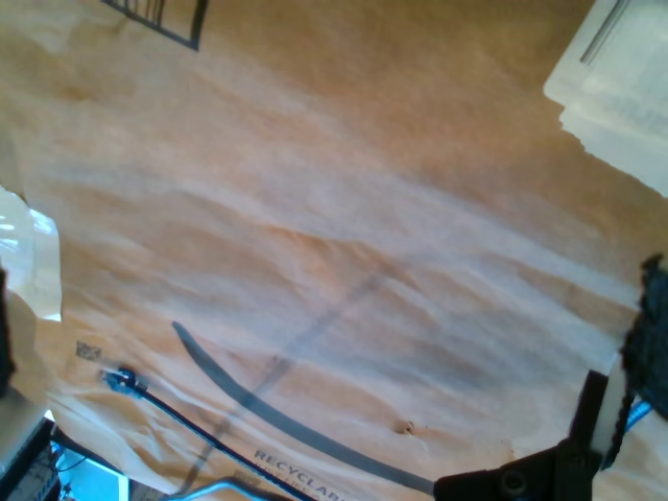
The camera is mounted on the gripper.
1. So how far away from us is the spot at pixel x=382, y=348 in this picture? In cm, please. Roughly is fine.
Maybe 34 centimeters.
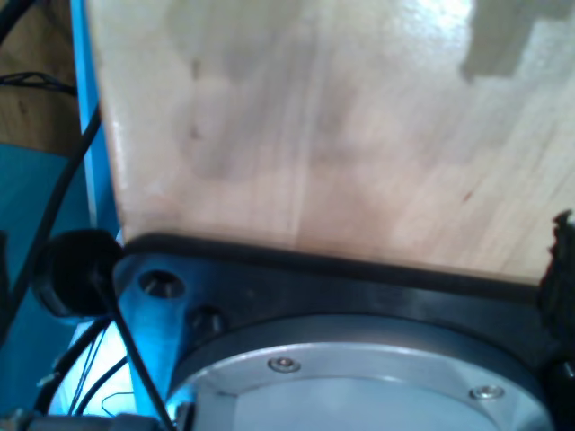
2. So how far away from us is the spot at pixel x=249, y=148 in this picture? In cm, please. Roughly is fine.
Maybe 11 centimeters.
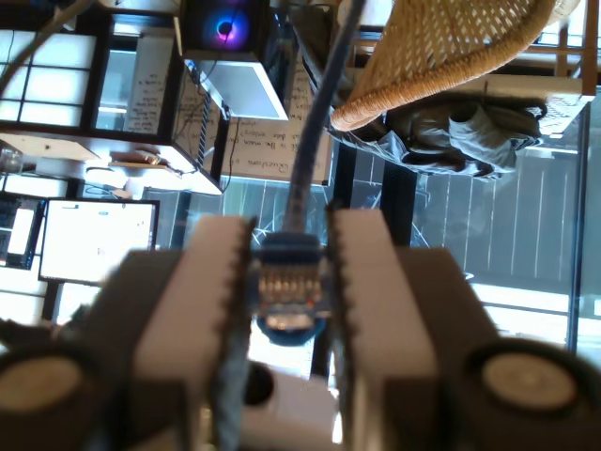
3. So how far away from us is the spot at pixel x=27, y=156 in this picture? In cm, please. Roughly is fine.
Maybe 199 centimeters.
